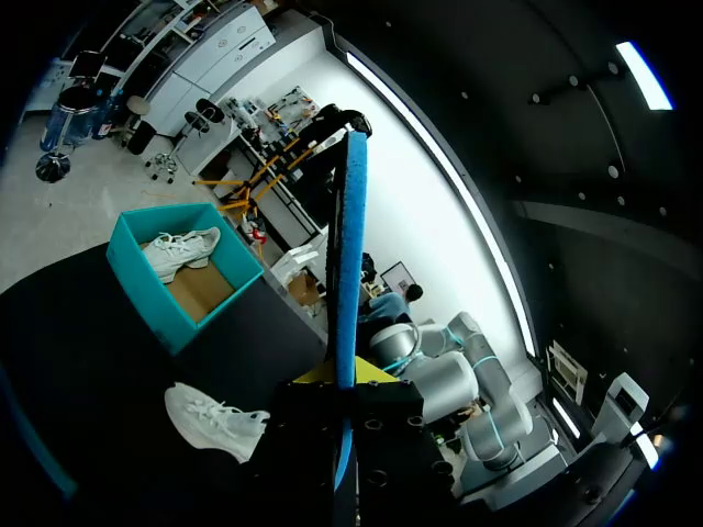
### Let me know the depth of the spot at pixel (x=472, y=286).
It's roughly 329.3 cm from the lens.

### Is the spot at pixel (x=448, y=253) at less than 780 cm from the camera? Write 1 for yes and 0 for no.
1

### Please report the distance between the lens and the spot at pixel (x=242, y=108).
Its depth is about 236.2 cm.

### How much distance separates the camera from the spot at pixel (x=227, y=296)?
Depth: 66.1 cm.

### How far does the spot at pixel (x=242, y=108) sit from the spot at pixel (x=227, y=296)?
It's about 305.5 cm.

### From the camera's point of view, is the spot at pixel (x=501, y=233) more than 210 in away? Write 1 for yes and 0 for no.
0

